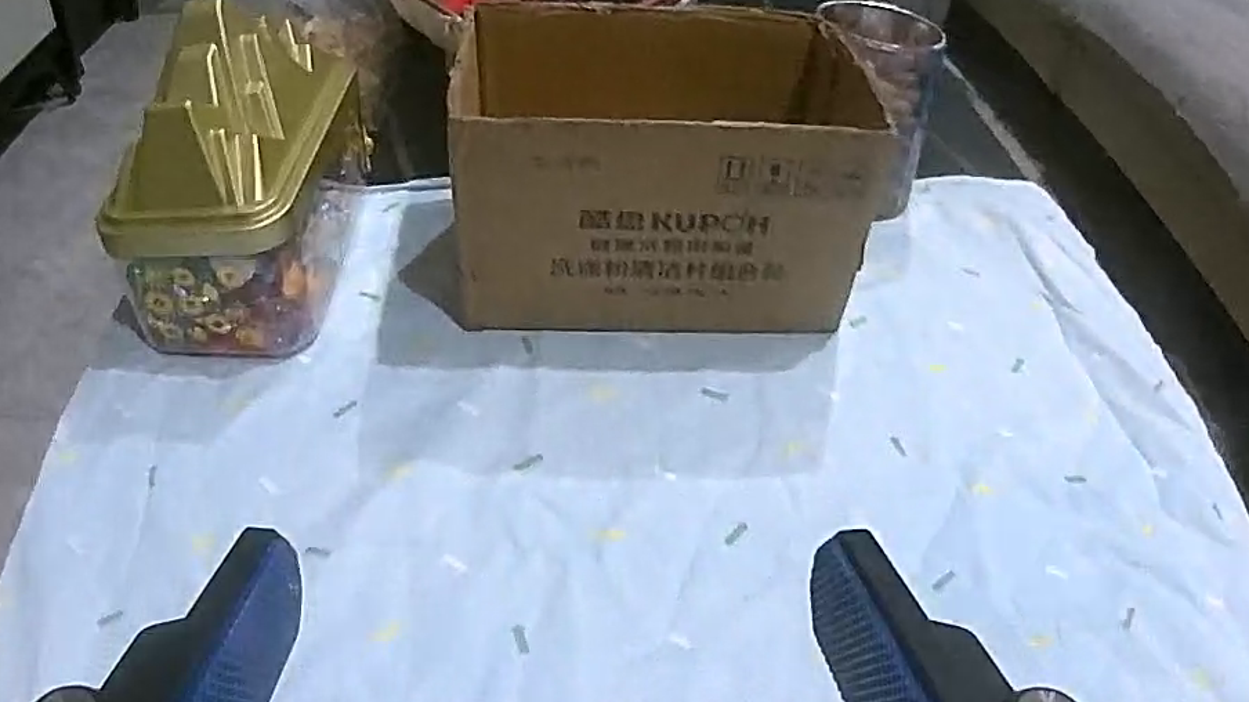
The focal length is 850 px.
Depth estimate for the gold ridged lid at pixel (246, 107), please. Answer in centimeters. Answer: Roughly 45.8 cm.
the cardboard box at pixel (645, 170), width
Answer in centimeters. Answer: Maybe 23.0 cm.
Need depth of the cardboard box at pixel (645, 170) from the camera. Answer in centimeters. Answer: 42.8 cm.
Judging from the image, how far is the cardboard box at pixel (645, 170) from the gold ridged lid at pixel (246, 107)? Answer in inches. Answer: Roughly 9.1 in in a straight line.
